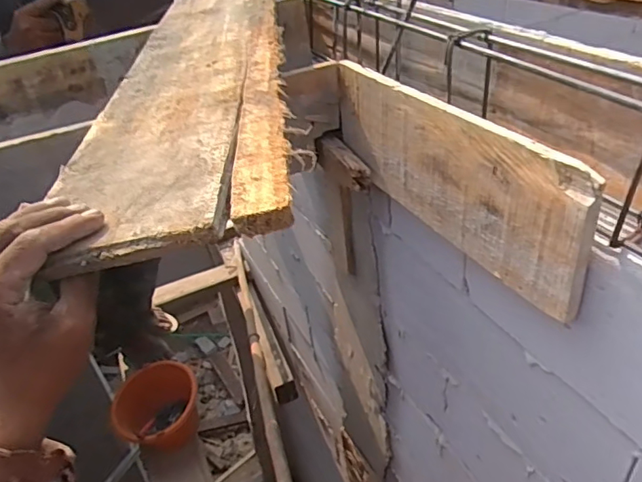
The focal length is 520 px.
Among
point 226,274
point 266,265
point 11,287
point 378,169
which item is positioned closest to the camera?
point 11,287

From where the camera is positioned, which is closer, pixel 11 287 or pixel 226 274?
pixel 11 287

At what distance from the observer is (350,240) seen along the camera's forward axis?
1079mm

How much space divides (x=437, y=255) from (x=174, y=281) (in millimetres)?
1556

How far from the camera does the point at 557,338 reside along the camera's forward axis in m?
0.606

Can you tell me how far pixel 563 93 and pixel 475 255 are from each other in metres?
0.209

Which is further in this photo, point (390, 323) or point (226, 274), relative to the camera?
point (226, 274)

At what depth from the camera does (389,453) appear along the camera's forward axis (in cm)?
135.3

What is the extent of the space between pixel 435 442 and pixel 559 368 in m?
0.479

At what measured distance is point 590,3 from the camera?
1337mm

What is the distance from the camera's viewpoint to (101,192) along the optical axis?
1.199 ft

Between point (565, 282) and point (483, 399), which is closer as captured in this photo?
point (565, 282)

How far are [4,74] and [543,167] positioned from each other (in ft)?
2.391

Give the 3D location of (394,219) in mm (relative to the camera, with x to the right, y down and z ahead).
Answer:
(124, -36, 873)

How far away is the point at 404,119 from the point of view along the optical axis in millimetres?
701

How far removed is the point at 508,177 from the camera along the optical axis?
21.66 inches

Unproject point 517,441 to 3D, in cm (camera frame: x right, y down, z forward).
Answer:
(28.8, 29.5, 76.4)

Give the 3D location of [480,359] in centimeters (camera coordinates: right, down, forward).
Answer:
(24.2, 17.9, 79.0)

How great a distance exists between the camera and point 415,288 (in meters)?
0.899

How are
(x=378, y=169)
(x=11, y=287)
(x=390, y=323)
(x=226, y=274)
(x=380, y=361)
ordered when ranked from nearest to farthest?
(x=11, y=287) → (x=378, y=169) → (x=390, y=323) → (x=380, y=361) → (x=226, y=274)

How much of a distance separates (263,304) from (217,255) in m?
0.315

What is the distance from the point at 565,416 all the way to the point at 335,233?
60.0 centimetres

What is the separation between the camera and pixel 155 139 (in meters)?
0.426
